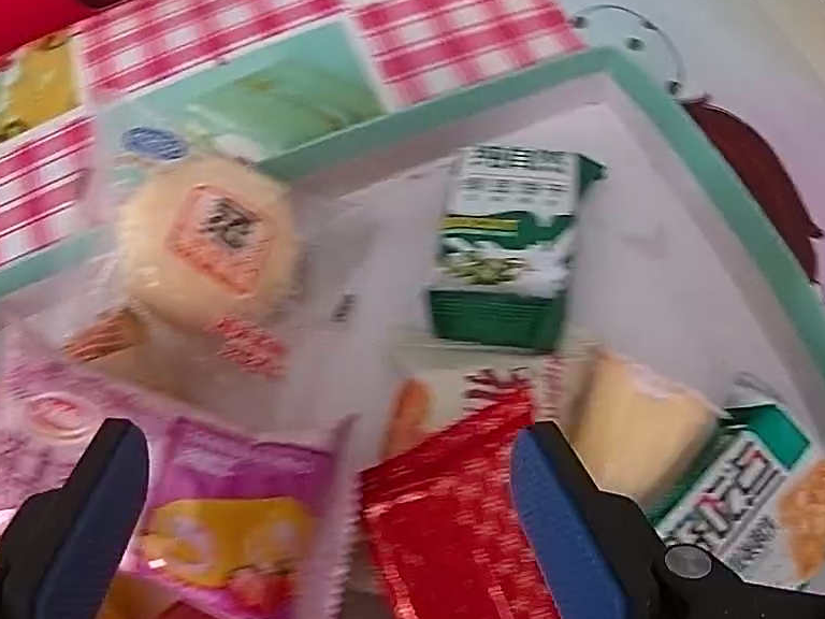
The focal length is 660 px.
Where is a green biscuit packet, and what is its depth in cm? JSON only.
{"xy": [511, 239], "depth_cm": 19.8}
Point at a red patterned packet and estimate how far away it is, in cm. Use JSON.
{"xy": [485, 582], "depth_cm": 15.4}
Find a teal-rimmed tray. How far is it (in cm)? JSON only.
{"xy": [775, 249], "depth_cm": 18.6}
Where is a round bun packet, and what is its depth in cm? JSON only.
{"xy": [211, 239], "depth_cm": 19.1}
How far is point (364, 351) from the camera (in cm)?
22.2
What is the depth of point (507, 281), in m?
0.191
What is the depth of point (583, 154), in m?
0.225
